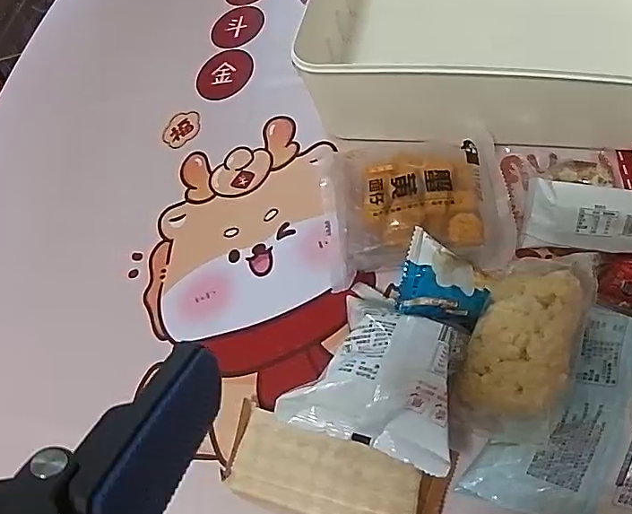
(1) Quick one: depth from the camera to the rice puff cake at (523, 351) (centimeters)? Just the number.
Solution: 27
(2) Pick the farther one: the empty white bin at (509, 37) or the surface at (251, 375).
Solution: empty white bin at (509, 37)
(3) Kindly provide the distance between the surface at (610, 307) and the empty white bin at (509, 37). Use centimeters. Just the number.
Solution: 27
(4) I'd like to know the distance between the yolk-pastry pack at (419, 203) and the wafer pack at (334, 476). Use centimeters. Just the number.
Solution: 17
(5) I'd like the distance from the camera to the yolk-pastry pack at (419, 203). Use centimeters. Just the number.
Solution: 33
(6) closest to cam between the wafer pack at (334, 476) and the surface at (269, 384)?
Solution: wafer pack at (334, 476)
